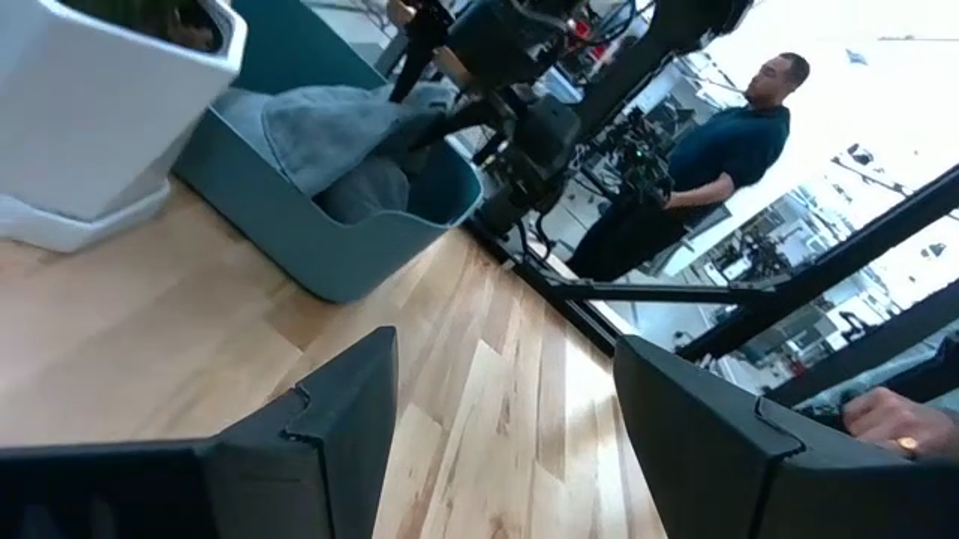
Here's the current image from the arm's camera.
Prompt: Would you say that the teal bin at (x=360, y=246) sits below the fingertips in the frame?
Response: No.

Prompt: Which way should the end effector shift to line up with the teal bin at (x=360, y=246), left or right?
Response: I'm going with left.

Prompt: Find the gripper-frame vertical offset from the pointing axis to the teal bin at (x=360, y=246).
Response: Move the gripper 4.9 cm down.

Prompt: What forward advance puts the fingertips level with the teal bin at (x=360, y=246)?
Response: Approx. 25.4 cm.

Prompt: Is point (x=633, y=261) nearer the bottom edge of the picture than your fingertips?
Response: No.

